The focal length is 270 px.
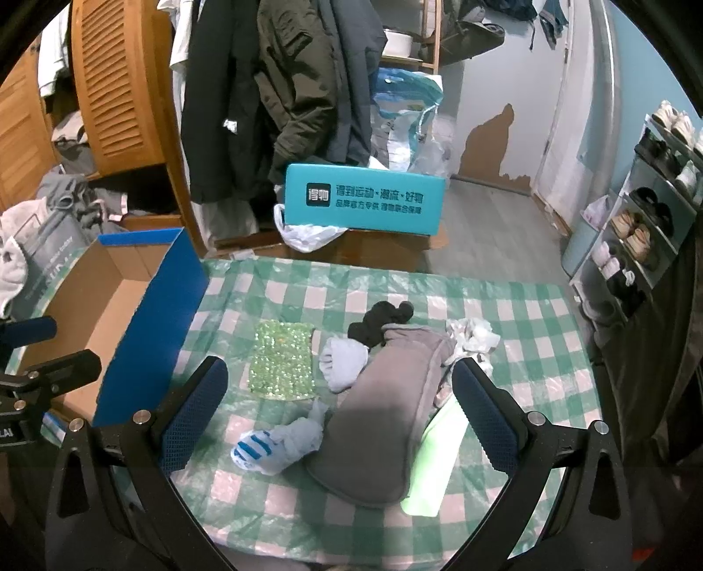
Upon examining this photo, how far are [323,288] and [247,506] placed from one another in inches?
12.08

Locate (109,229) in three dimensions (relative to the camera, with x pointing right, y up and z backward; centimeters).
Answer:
(-91.4, 21.8, -76.9)

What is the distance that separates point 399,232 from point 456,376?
520 millimetres

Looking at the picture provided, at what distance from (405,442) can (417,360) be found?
0.09 metres

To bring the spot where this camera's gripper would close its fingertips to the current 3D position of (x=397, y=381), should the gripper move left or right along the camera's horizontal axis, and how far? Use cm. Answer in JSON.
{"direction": "right", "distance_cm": 5.8}

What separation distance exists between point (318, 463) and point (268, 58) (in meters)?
0.77

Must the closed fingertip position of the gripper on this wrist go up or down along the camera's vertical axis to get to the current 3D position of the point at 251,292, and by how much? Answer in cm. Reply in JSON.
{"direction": "up", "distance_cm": 2.5}

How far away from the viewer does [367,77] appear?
414 mm

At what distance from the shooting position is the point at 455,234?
112.3cm

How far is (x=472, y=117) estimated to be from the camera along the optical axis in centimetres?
121.0

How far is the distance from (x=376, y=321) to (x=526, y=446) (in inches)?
11.01

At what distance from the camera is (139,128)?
551 millimetres

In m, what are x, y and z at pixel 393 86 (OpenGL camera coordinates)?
(0.116, 0.429, -0.467)

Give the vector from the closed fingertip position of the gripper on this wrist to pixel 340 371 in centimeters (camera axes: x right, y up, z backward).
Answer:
(-0.1, -5.8, -15.6)

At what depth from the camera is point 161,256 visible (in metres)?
0.36

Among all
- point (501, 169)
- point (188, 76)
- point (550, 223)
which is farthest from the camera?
point (501, 169)

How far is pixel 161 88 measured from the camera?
503mm

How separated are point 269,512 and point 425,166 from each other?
668 millimetres

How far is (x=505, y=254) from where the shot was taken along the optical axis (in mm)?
1047

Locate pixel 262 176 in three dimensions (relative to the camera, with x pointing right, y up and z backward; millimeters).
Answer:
(-193, 268, -619)

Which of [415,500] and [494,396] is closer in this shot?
[494,396]

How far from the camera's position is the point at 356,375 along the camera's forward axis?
0.28m

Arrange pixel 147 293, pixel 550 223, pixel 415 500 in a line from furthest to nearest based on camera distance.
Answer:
pixel 550 223, pixel 147 293, pixel 415 500

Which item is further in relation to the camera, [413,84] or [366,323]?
[413,84]

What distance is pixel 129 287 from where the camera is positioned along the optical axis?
400 millimetres

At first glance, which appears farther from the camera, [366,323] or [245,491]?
[366,323]

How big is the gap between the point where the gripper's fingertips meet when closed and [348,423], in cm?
16.0
